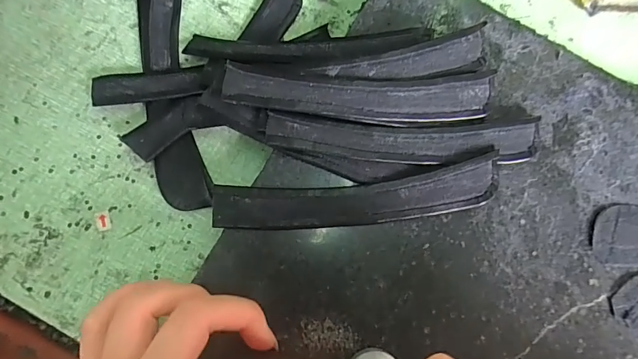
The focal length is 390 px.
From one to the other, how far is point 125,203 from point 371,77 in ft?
0.549

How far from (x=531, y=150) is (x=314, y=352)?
17.3 centimetres

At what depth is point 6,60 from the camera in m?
0.254

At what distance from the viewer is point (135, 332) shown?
0.172 metres

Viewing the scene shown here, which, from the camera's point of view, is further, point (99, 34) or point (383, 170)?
point (99, 34)

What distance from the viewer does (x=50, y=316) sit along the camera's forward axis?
0.222m

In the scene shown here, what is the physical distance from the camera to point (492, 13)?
0.265m

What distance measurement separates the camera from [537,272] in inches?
8.96

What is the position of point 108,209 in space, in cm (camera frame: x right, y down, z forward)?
(-12.7, 1.8, 23.9)

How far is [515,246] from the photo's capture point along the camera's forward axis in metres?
0.230

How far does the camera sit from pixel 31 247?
22.9 cm

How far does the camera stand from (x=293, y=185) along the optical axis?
0.749 feet

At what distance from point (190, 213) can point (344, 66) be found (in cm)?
12.9

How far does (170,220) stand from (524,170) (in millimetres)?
219

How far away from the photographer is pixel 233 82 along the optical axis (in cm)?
22.5

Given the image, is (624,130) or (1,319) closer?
(1,319)

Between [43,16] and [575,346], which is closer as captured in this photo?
[575,346]

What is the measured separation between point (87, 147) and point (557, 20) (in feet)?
1.134

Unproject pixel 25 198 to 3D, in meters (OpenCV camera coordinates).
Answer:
(-0.176, 0.011, 0.236)

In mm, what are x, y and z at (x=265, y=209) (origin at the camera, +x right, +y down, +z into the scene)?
(-30, 17, 222)

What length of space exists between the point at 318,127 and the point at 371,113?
1.27 inches
